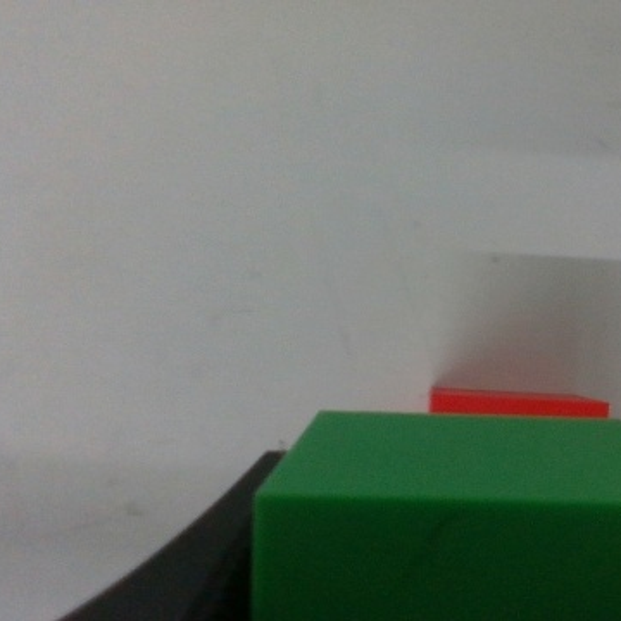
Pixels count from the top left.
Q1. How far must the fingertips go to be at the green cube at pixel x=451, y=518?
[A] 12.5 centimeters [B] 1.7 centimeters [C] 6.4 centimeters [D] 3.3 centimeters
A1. D

